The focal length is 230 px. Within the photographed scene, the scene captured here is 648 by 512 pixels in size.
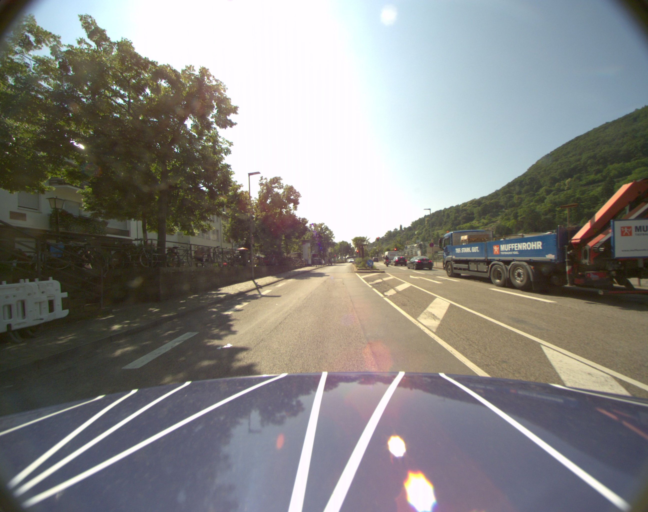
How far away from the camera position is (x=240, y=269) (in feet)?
44.9

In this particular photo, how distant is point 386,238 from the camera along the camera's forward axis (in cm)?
5213

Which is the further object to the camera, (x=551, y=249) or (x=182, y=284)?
(x=182, y=284)

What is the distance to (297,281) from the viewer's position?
15474 mm

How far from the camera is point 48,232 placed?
15.6 metres

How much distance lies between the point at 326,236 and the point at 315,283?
33.0 metres

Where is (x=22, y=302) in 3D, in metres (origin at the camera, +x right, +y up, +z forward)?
(-5.69, -0.82, 4.27)

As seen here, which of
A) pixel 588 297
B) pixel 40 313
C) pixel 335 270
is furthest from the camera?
pixel 335 270

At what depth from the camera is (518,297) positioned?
843cm

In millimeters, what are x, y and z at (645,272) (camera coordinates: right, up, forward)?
(8103, -362, 5759)

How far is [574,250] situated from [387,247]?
67415 millimetres

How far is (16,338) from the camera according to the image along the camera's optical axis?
4237 millimetres

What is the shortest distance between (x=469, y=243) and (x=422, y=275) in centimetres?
568

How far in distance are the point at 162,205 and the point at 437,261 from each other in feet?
122

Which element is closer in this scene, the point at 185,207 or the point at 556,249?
the point at 556,249

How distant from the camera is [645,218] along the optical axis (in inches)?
231

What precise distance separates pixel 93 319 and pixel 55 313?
3.60 ft

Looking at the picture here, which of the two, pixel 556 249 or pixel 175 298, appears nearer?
pixel 556 249

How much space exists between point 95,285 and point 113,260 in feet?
3.66

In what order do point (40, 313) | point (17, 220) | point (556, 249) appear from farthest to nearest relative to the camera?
point (17, 220)
point (556, 249)
point (40, 313)

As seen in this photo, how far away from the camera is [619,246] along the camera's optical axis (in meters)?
5.74

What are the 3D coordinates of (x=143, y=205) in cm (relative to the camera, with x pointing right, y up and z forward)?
(-903, 264, 1128)

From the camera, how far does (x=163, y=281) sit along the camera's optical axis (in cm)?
816
